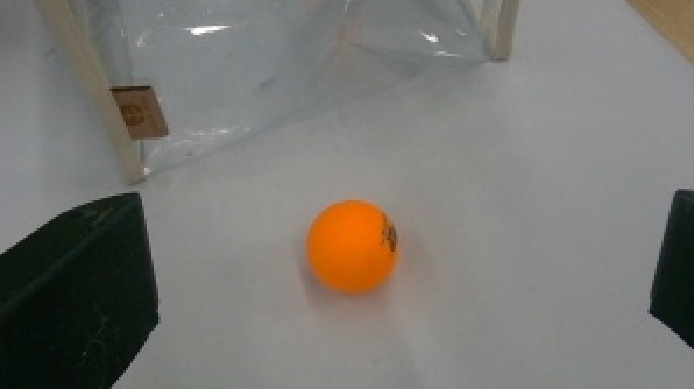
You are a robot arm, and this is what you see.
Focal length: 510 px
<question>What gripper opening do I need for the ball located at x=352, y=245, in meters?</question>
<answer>0.039 m</answer>
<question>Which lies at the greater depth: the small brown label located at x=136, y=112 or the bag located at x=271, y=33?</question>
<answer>The bag</answer>
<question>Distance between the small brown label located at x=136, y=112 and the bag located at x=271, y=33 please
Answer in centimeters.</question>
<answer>12.3 cm</answer>
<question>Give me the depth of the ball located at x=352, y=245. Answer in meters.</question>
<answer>0.208 m</answer>
